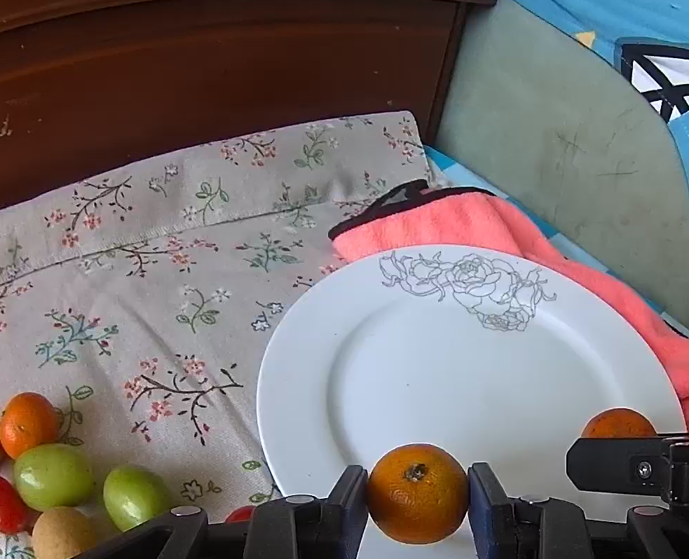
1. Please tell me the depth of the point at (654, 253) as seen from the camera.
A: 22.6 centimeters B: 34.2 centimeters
B
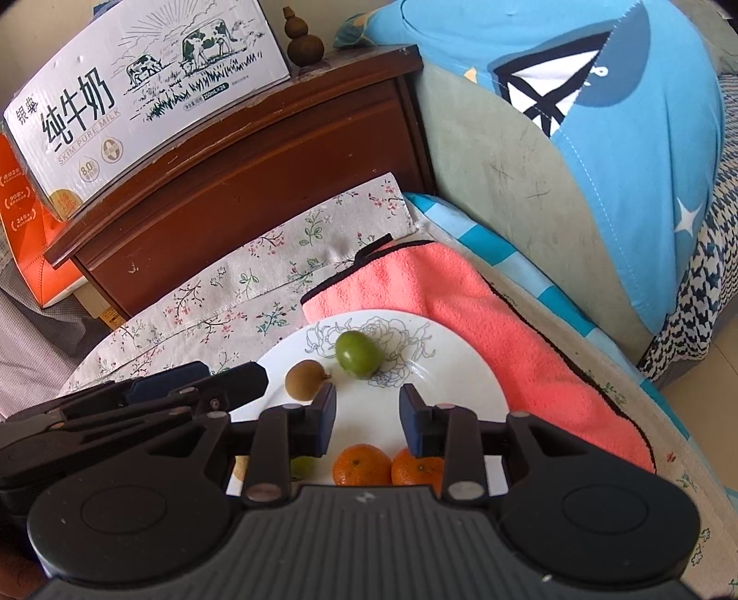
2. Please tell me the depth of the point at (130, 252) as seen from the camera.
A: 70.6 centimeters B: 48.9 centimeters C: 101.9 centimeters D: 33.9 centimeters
D
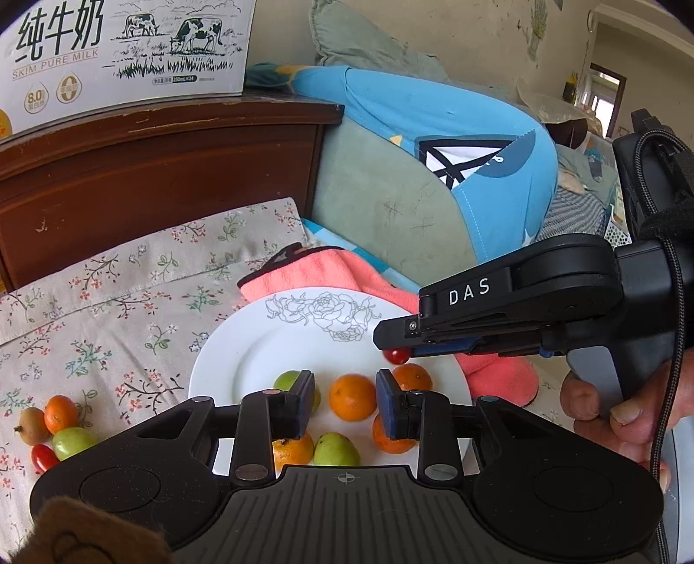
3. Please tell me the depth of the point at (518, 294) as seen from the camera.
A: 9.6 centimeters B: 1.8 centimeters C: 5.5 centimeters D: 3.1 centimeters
A
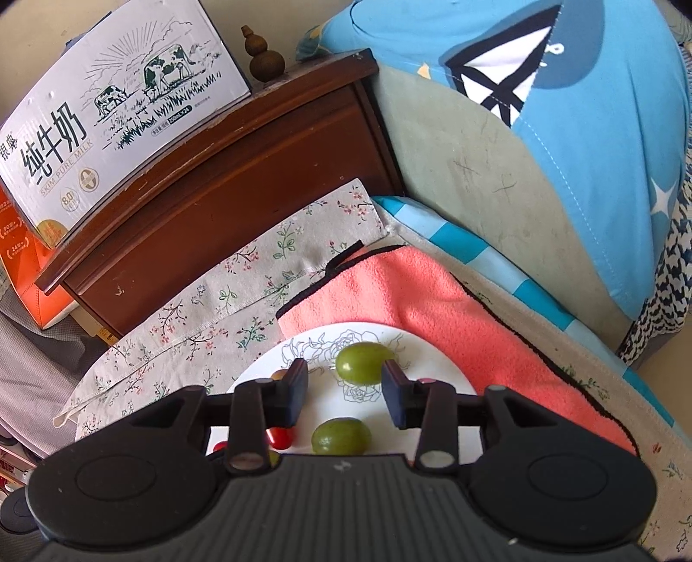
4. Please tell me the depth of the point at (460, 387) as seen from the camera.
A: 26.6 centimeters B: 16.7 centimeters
B
